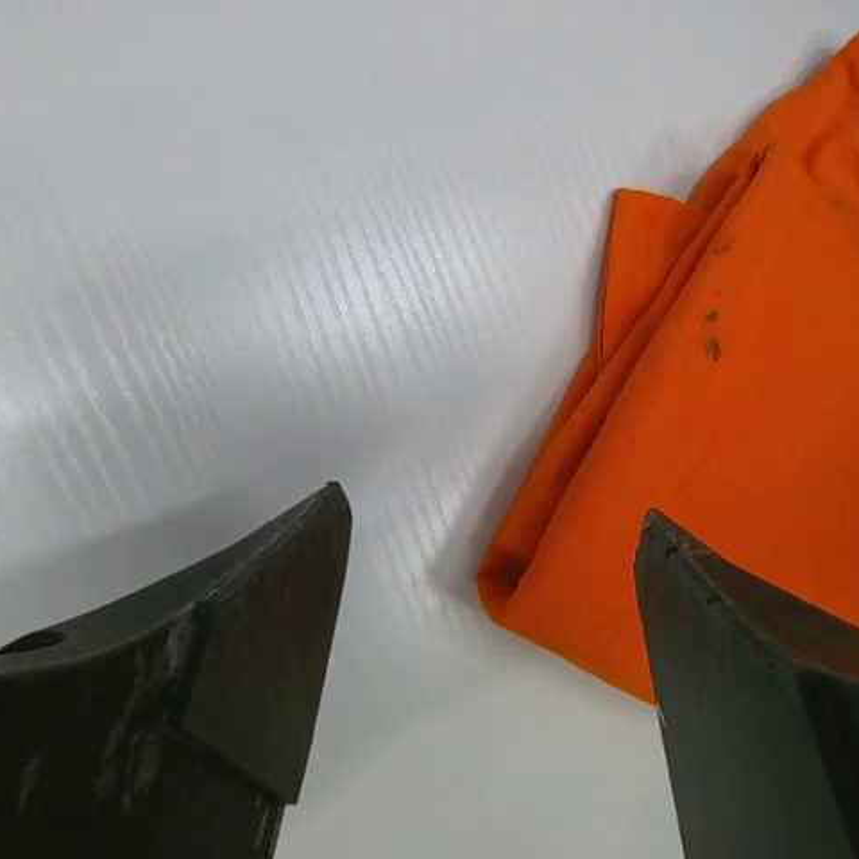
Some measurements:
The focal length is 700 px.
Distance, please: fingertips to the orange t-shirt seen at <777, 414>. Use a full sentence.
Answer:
From the end effector fingertips to the orange t-shirt seen at <777, 414> it is 125 mm.
